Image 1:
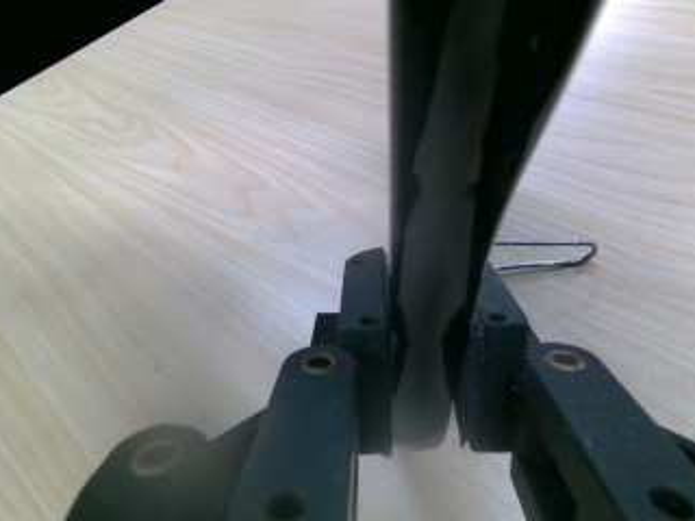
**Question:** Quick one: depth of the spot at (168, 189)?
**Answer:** 30 centimeters

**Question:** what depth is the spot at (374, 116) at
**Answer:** 30 centimeters

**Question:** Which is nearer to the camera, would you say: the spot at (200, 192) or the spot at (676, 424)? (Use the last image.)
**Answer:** The spot at (676, 424)

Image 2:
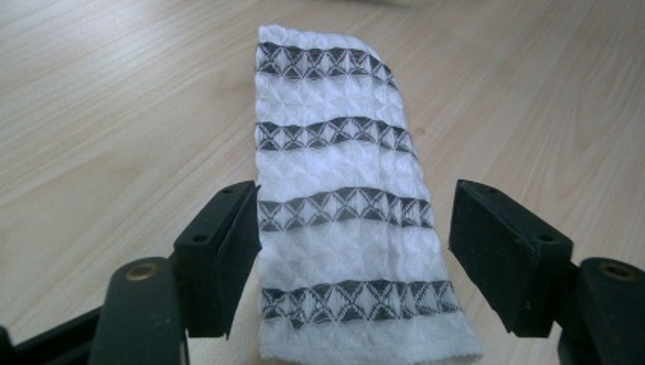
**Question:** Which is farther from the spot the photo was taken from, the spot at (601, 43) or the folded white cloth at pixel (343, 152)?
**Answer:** The spot at (601, 43)

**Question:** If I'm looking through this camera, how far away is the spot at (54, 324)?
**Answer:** 12 centimeters

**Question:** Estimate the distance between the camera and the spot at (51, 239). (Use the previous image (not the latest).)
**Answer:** 30 centimeters

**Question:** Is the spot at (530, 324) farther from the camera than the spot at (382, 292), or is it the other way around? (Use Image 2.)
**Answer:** The spot at (382, 292)

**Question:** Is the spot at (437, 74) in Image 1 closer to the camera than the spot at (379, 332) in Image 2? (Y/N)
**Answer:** Y

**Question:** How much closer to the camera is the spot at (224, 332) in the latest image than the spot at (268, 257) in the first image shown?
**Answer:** 17 centimeters

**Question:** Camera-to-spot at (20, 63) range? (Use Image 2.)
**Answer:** 18 centimeters

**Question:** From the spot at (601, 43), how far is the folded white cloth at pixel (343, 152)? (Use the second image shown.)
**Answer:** 26 centimeters

